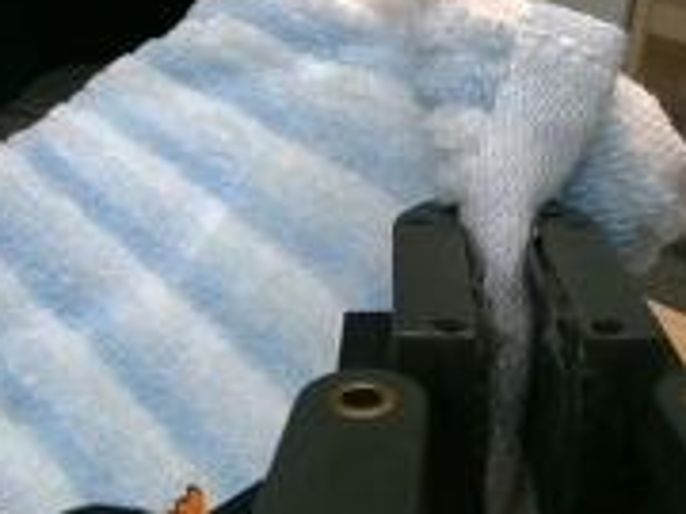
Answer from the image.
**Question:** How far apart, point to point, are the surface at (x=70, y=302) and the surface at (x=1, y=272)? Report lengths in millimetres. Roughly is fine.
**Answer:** 16

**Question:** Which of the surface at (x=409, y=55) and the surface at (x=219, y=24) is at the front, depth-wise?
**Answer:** surface at (x=409, y=55)

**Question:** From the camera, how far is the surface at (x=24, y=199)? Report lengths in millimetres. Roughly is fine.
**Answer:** 171

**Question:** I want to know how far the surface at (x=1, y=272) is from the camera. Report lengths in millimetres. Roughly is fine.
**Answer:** 164

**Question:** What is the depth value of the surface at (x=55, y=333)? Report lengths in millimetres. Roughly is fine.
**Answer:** 155

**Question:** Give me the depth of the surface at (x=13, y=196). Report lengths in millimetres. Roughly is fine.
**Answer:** 172

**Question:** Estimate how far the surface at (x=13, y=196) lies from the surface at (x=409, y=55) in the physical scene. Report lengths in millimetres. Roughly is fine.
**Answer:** 84

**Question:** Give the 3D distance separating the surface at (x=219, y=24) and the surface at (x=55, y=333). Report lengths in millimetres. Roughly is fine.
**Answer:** 77

